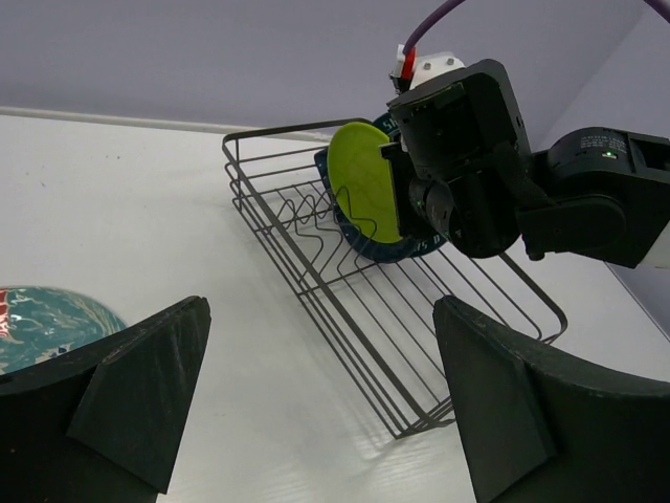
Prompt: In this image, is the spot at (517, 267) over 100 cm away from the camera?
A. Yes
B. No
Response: B

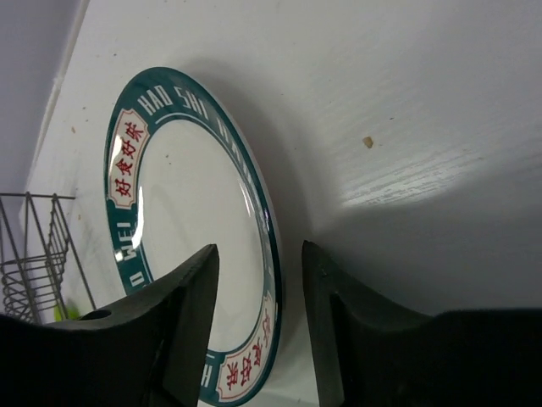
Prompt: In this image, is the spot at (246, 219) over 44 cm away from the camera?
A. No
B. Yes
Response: A

